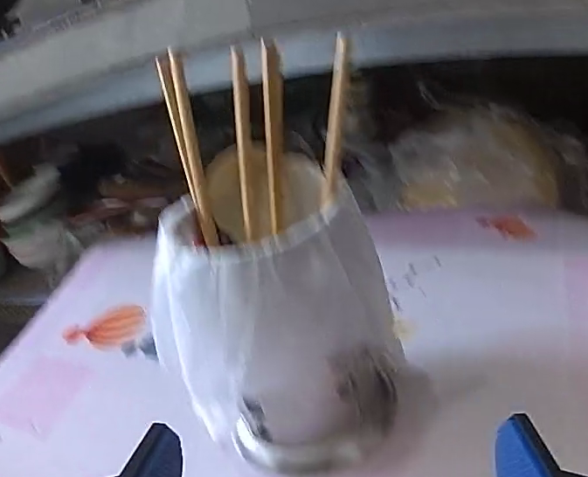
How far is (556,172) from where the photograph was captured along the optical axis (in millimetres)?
599

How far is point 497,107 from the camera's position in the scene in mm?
601

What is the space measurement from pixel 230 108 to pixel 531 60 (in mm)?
525

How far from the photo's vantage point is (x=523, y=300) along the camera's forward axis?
1.375ft

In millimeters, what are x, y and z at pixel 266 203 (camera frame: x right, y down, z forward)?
(-16, -19, 302)

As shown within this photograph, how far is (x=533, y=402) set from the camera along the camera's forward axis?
325 millimetres

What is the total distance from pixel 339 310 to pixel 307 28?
0.815ft

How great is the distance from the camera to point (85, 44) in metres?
0.478

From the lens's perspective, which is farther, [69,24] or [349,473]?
[69,24]

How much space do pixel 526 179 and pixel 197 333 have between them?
43.5 centimetres

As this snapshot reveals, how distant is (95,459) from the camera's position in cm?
36.9

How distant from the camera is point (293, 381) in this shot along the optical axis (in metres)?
0.280

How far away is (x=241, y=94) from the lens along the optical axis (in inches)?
11.54

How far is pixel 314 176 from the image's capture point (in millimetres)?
292

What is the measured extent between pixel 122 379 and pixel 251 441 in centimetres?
16.2

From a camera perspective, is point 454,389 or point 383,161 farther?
point 383,161

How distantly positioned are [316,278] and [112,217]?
0.653 meters

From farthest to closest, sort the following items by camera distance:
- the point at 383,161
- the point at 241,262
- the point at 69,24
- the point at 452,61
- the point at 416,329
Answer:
the point at 452,61, the point at 383,161, the point at 69,24, the point at 416,329, the point at 241,262

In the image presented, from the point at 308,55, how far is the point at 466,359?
28.9 cm

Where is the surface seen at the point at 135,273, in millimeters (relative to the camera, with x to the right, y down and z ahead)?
(-181, 38, 594)

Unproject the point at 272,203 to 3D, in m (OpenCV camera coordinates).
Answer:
(-0.012, -0.019, 0.292)

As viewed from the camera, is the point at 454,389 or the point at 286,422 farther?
the point at 454,389

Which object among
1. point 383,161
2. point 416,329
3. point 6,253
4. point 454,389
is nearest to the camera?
point 454,389
